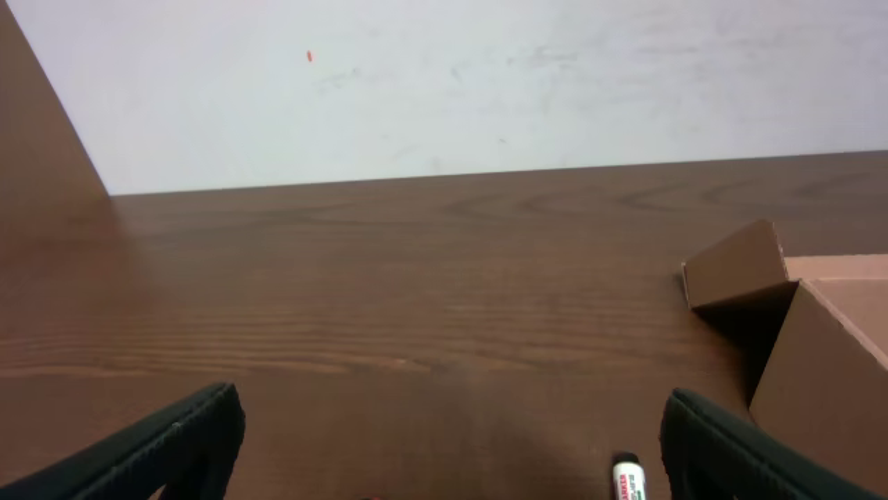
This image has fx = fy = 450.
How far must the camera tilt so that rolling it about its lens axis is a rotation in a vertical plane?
About 33 deg.
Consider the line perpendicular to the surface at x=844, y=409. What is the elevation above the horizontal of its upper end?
About 0 deg.
